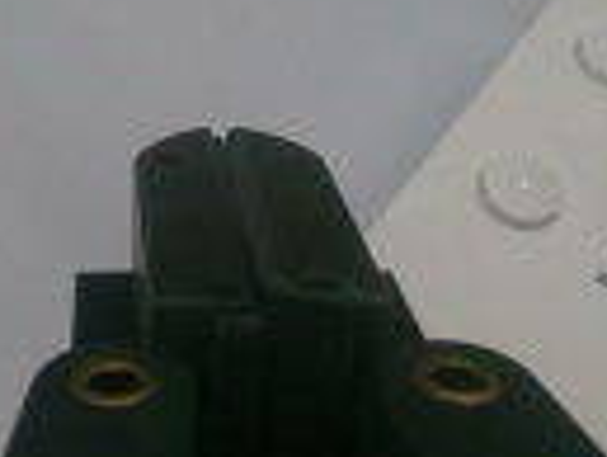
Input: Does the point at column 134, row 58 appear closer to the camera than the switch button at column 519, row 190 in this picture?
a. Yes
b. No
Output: b.
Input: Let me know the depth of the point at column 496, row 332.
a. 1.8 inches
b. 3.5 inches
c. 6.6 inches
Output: c.
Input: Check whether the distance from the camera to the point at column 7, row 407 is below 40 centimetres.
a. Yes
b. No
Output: a.
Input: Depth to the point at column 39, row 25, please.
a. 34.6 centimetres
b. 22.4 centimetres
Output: b.
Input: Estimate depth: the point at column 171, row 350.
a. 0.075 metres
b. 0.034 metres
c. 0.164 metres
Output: a.
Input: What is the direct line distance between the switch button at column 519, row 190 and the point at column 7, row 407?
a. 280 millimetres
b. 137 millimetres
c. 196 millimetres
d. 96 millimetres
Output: d.
